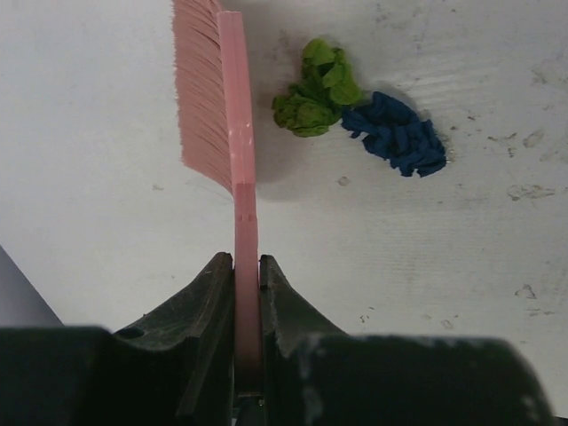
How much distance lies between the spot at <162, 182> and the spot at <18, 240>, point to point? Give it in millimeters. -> Somewhere around 211 millimeters.
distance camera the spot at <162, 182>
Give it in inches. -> Approximately 11.0 inches.
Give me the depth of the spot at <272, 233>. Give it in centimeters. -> The depth is 28.2 centimeters.
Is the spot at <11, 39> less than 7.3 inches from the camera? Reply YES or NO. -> NO
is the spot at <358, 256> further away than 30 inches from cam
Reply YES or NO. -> NO
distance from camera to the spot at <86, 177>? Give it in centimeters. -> Somewhere near 29.5 centimeters.
